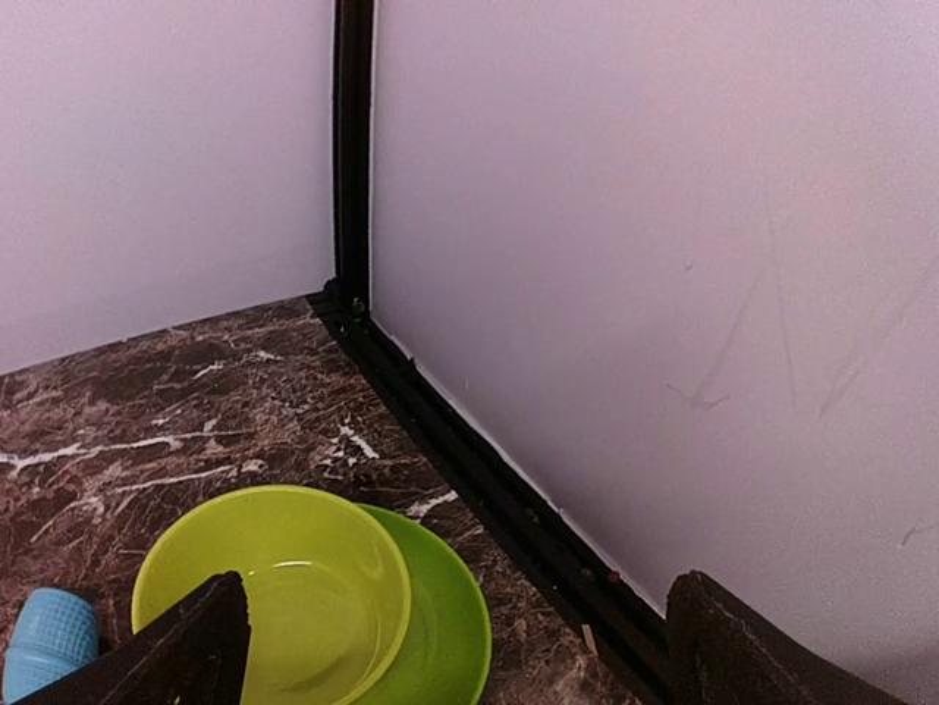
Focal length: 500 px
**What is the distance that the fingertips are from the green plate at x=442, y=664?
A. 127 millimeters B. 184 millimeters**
A

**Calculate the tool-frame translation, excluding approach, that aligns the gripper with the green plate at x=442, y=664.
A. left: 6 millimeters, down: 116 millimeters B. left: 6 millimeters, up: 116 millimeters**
A

